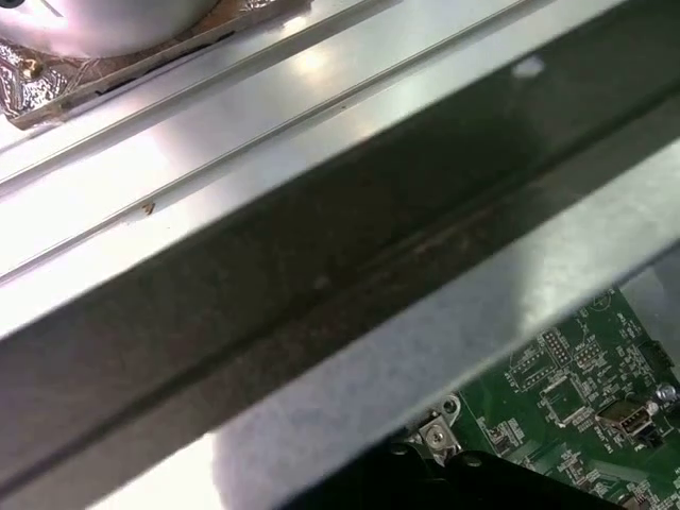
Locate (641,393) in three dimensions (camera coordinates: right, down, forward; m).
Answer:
(0.136, 0.060, 0.187)

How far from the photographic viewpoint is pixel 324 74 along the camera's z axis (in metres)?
0.219

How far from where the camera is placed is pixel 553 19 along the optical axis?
22.5 cm

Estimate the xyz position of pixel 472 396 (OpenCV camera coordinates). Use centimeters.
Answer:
(5.7, 5.9, 18.0)

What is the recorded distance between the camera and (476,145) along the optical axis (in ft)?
0.664

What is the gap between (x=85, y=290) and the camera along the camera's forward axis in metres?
0.194

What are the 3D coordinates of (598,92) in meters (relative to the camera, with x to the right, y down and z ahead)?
(0.128, -0.083, 0.205)

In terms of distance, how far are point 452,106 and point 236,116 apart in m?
0.110

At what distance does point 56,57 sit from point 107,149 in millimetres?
47

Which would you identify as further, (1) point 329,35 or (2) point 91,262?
(1) point 329,35

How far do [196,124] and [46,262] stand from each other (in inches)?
3.84

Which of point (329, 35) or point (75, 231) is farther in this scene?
point (329, 35)

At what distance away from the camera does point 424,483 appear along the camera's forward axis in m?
0.098

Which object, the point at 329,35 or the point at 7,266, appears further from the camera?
the point at 329,35

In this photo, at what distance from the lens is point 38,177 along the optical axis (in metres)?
0.202

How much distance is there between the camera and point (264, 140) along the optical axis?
21.3 cm

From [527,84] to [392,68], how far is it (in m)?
0.069

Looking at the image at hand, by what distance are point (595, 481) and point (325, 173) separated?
18.4cm

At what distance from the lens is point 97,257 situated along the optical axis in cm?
19.8

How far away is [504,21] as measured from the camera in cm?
22.6

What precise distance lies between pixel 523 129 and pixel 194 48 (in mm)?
169
